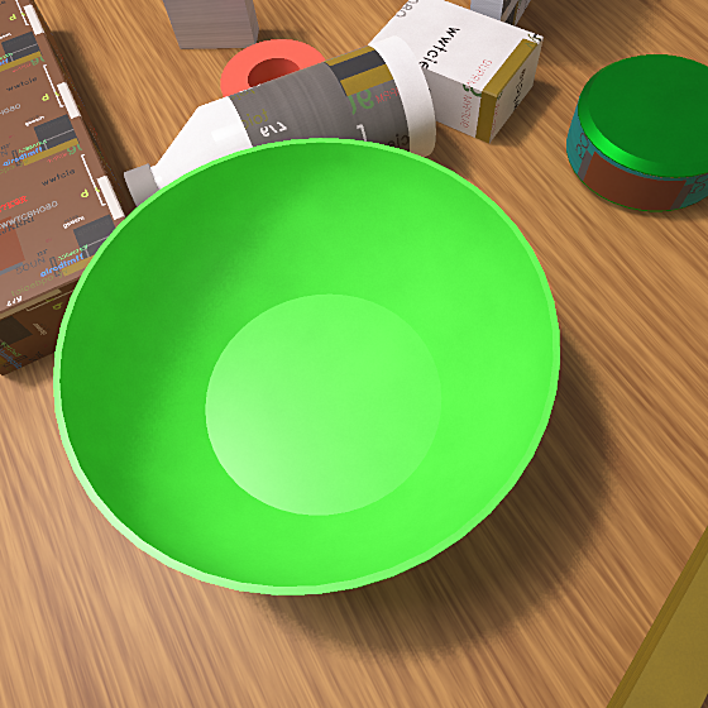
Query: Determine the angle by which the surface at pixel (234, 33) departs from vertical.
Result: About 0°.
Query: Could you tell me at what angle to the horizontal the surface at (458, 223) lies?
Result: About 72°.
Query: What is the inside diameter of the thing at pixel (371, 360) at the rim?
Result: About 0.183m.
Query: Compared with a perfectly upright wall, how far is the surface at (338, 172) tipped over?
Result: About 14°.
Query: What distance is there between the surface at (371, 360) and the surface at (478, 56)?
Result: About 0.183m.
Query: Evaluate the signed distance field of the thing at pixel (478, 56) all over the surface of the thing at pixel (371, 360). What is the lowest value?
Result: About 0.093m.
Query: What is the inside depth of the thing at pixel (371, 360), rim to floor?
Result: About 0.068m.
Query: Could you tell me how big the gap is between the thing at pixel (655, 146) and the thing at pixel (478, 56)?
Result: About 0.034m.
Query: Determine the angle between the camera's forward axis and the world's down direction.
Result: About 26°.
